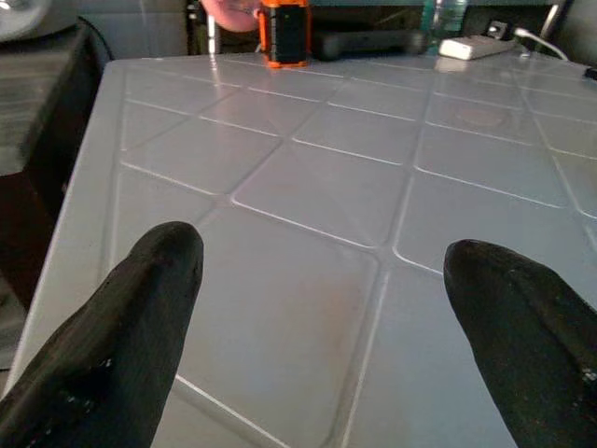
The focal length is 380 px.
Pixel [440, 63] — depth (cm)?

Approximately 57.9 cm

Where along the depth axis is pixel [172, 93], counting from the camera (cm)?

Approximately 42.2 cm

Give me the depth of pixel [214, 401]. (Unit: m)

Approximately 0.129 m

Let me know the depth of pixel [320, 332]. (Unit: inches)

Approximately 6.1 in

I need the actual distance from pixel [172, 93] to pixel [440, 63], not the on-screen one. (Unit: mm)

Approximately 403 mm

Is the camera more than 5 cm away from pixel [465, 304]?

Yes

